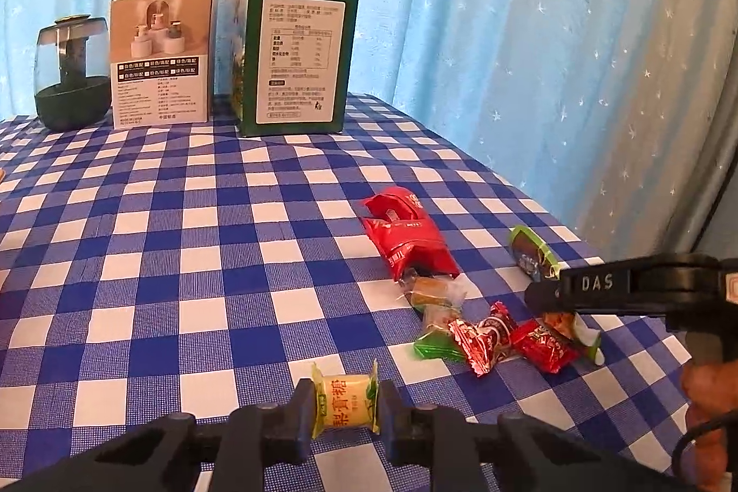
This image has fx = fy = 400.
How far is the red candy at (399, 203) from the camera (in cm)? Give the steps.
Real size ≈ 4.2 cm
Edges: (365, 205), (419, 202)
Apparent size = sqrt((419 - 365)^2 + (205 - 202)^2) = 54 px
Distance = focal length * real size / apparent size = 400 * 4.2 / 54 = 31.1 cm
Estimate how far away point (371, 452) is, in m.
0.170
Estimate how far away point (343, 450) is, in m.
0.169
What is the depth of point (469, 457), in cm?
7.4
